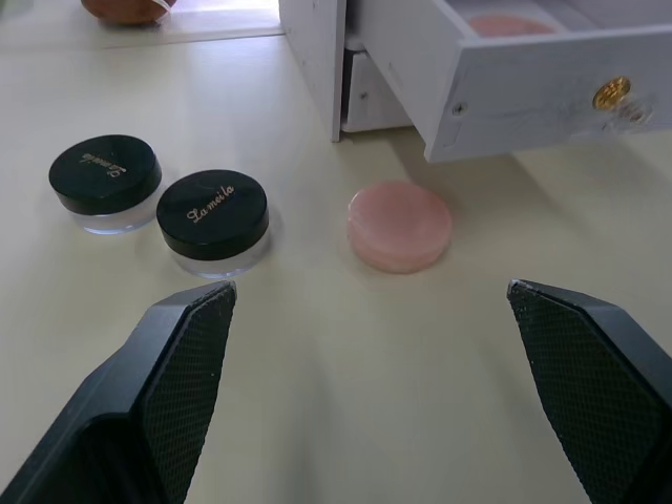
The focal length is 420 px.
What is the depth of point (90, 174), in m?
0.209
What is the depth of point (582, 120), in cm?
17.3
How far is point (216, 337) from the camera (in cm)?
8.8
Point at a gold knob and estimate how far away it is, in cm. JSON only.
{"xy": [612, 93], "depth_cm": 16.6}
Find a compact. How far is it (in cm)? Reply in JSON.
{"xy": [213, 212], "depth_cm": 19.8}
